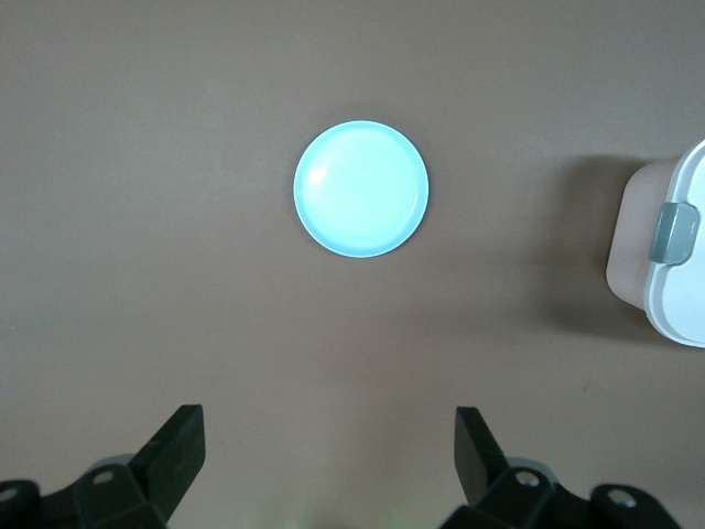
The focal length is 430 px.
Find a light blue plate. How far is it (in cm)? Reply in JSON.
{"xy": [360, 181], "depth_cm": 59.7}
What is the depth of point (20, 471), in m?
0.686
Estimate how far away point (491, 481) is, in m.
0.114
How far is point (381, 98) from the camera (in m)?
0.587
